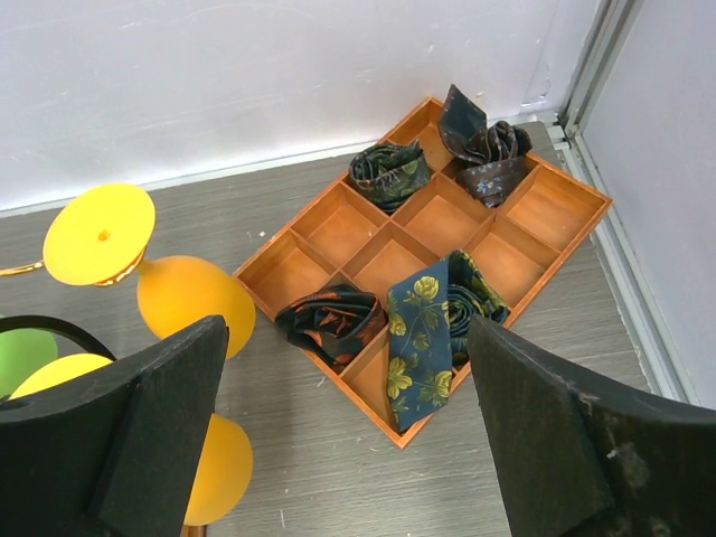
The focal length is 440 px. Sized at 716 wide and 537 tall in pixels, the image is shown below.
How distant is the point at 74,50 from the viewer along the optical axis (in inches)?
18.26

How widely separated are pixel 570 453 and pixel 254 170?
59.6 cm

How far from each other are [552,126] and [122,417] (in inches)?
25.74

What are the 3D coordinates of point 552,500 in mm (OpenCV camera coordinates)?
(41, 46, 88)

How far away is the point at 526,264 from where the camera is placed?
495mm

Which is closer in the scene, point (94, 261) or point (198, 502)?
point (94, 261)

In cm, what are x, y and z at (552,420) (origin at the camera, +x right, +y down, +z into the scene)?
(4.0, 3.0, 8.8)

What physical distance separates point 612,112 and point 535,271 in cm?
22.9

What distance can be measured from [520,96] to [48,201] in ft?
2.299

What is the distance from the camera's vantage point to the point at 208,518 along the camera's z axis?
0.311 metres

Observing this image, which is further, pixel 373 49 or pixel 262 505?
pixel 373 49

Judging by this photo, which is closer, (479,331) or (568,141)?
(479,331)

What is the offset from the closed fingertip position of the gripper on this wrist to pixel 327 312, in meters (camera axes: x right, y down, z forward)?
(-0.023, 0.022, 0.303)

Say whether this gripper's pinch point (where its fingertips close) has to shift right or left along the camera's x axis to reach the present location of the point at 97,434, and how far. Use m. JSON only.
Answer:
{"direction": "left", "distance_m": 0.042}

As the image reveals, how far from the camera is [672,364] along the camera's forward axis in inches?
17.68

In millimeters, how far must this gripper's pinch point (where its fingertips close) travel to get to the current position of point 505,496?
68

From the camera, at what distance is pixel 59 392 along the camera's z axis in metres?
0.083

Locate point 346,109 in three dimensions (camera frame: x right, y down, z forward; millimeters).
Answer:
(-7, -215, 574)

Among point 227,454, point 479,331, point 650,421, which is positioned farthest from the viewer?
point 227,454

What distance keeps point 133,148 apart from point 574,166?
1.947ft

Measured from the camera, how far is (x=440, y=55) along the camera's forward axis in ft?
1.692

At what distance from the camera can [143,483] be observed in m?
0.092

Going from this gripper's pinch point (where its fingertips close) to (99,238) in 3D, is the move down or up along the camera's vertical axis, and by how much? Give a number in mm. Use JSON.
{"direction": "up", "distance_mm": 40}

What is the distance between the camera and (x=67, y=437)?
68 millimetres

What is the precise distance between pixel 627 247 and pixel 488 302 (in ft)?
0.718

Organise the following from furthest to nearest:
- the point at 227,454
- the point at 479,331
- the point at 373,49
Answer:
the point at 373,49
the point at 227,454
the point at 479,331

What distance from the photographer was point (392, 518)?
0.414 m
